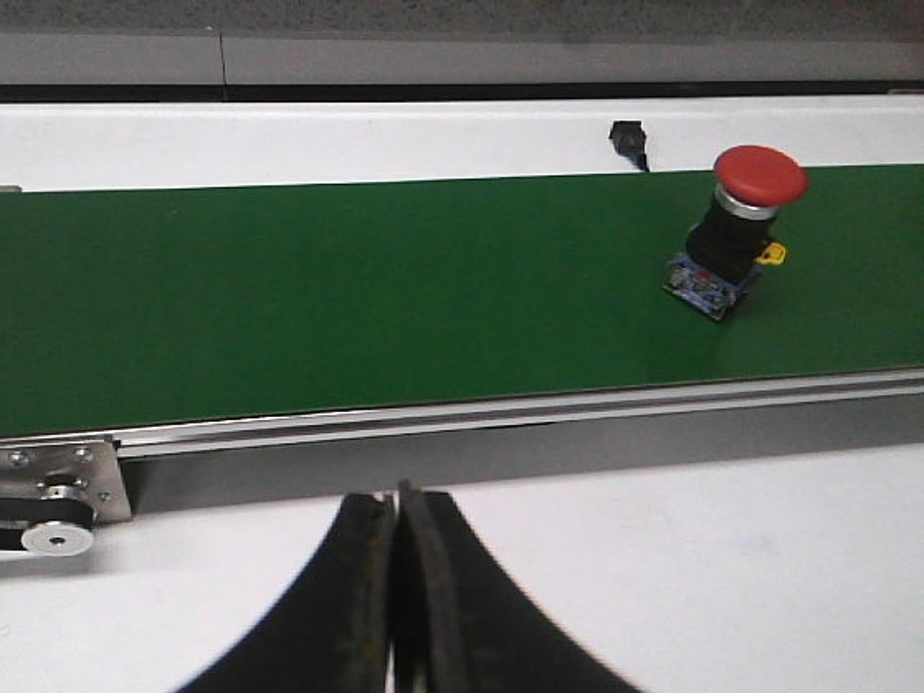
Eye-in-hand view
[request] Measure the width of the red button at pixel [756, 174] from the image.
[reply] 1.5 inches
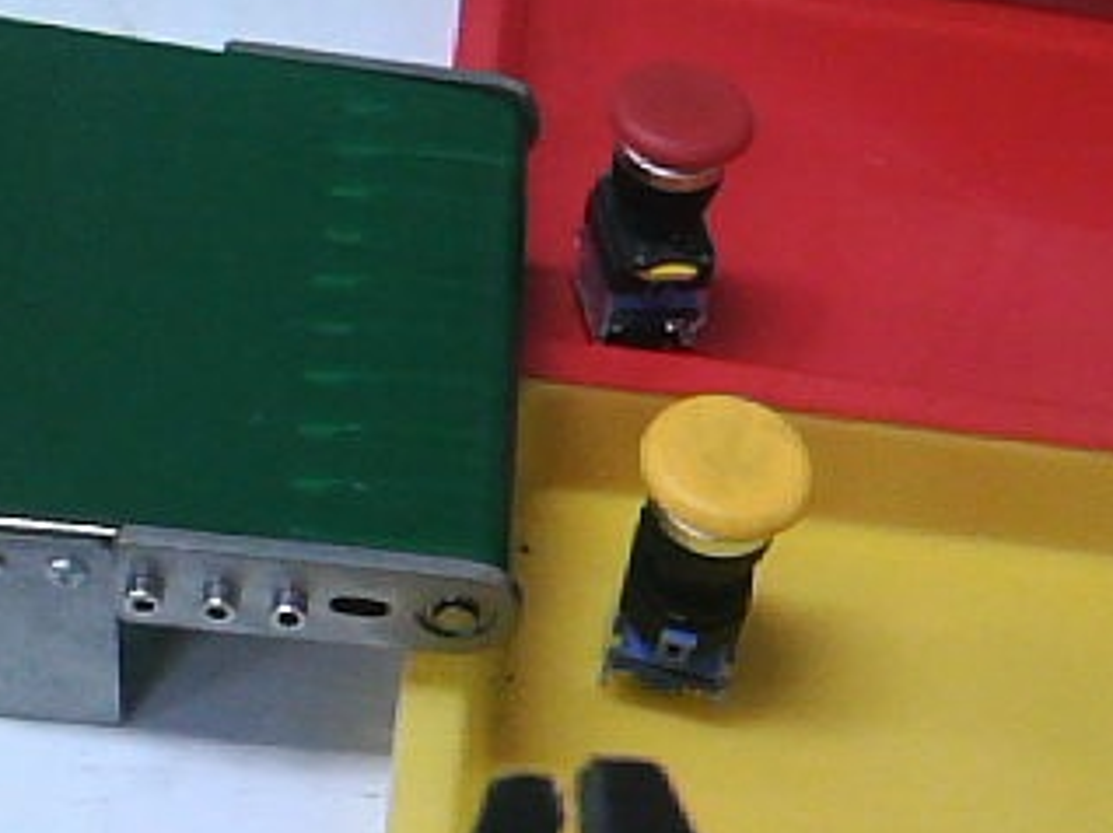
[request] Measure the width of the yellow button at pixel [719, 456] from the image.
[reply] 1.4 inches
